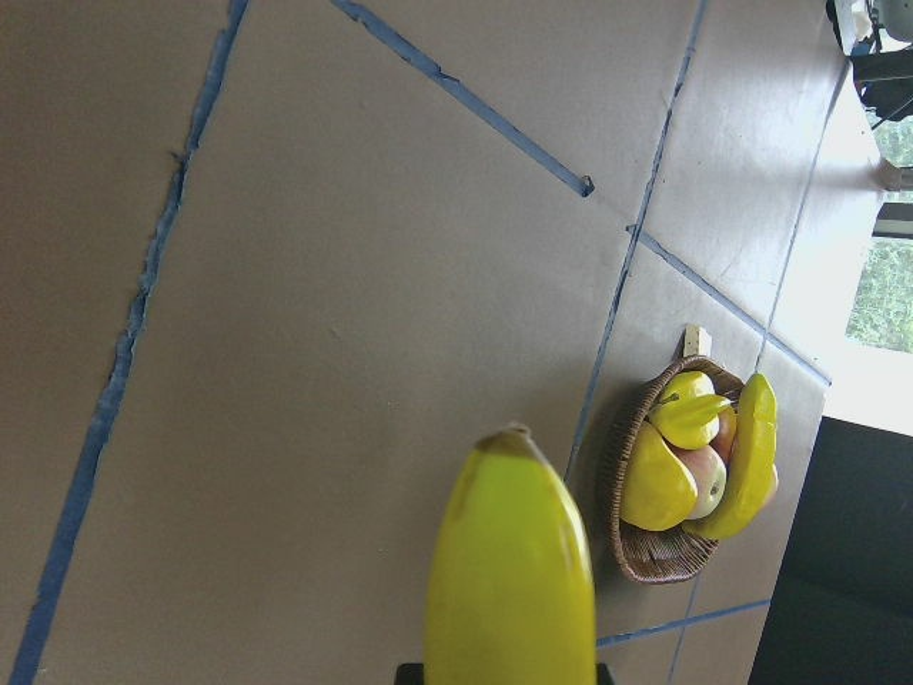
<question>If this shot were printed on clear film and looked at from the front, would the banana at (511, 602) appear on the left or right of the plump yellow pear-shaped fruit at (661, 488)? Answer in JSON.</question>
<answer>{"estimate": "left"}</answer>
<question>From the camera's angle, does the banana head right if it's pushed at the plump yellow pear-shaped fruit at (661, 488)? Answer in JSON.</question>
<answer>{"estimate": "yes"}</answer>
